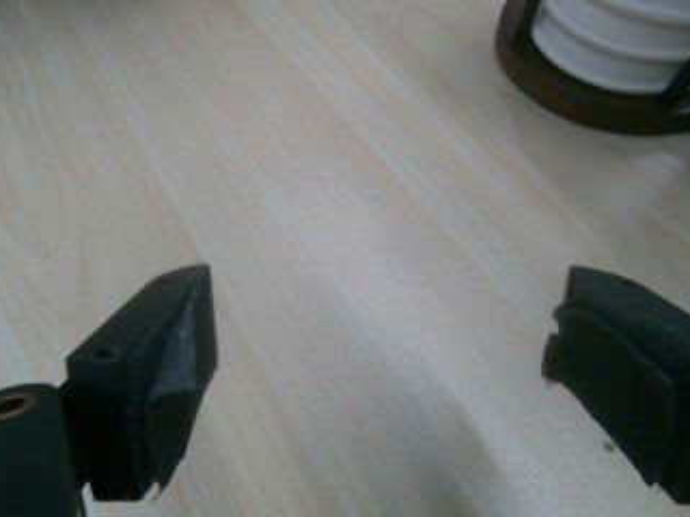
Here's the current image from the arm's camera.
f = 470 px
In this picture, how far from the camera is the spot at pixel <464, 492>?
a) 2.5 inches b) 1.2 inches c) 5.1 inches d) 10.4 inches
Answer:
c
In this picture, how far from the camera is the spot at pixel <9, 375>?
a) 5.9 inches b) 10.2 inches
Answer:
a
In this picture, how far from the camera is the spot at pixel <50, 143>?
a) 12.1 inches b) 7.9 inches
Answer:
b
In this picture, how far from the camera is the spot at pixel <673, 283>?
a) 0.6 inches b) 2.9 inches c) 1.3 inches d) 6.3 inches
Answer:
d
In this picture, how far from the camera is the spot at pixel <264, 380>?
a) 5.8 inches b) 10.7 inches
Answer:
a
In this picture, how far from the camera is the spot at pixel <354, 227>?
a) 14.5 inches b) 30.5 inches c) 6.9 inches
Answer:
c
